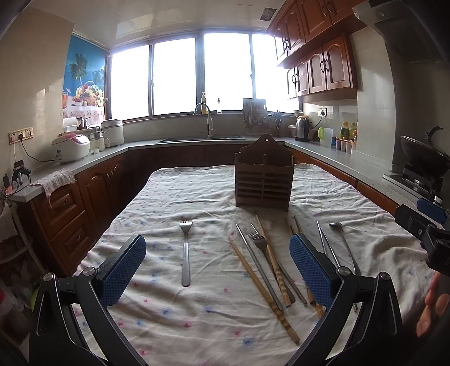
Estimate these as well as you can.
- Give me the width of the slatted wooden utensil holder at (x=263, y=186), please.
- 14.3 centimeters.
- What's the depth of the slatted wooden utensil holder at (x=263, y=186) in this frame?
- 41.7 centimeters.
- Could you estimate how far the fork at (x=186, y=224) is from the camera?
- 36.0 centimeters.
